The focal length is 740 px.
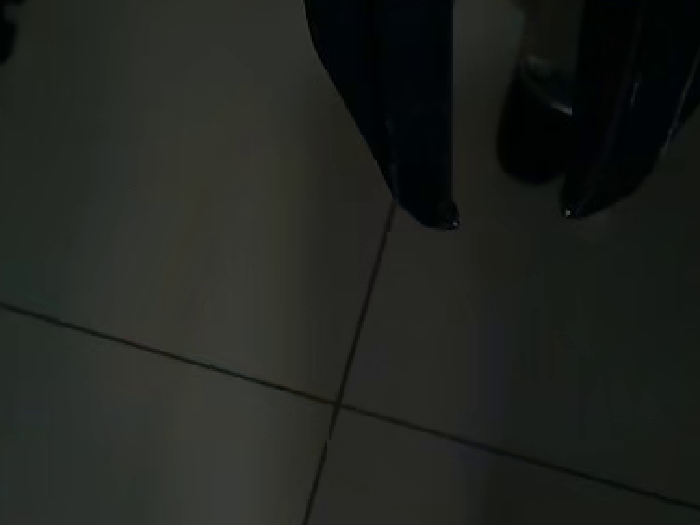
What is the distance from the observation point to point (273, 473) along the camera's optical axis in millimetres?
645

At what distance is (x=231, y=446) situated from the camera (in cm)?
65.1

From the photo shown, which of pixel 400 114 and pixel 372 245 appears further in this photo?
pixel 372 245

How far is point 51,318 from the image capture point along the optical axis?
67.9 centimetres

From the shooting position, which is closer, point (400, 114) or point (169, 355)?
point (400, 114)

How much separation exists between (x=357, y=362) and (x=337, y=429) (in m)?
0.061

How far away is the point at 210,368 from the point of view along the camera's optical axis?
2.153ft

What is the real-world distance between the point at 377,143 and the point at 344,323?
1.815ft

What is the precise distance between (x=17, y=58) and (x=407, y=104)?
27.21 inches

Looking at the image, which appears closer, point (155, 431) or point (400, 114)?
point (400, 114)

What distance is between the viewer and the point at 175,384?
2.164ft

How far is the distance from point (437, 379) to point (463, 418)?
41mm

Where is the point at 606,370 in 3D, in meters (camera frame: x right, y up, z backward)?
(0.219, -0.092, -0.607)

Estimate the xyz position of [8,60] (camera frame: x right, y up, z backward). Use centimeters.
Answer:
(-29.3, 17.4, -68.9)

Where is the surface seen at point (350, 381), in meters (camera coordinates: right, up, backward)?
(0.001, -0.103, -0.637)

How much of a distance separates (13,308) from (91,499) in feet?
0.595

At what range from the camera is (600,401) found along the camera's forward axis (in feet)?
1.991

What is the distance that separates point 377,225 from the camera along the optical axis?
635 millimetres

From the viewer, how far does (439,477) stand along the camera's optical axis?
62.5 cm

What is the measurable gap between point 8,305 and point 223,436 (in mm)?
223

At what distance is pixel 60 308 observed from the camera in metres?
0.678
